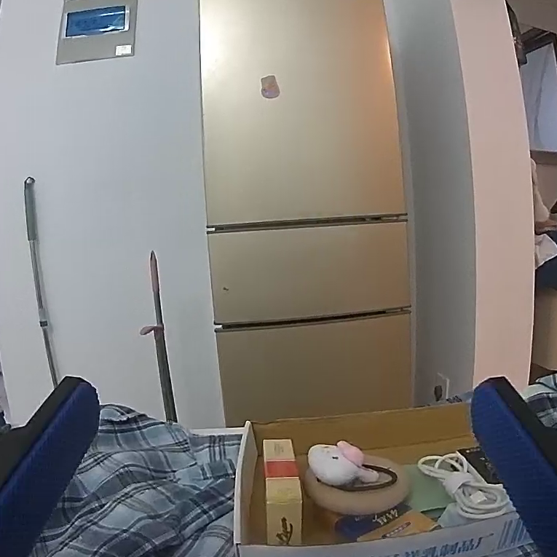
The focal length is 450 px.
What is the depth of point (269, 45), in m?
1.098
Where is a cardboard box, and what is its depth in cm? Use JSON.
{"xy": [434, 430], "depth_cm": 40.9}
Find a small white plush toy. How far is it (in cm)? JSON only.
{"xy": [337, 466], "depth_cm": 27.9}
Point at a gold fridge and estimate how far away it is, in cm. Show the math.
Location: (301, 134)
Opposite edges: (205, 186), (402, 177)
Apparent size = √((402 - 205)² + (186 - 177)²) = 197 px
True size ≈ 51.7 cm
Depth = focal length · true size / apparent size = 450 · 51.7 / 197 = 118.1 cm
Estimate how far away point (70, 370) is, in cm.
156.5
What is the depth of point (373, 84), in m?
1.141
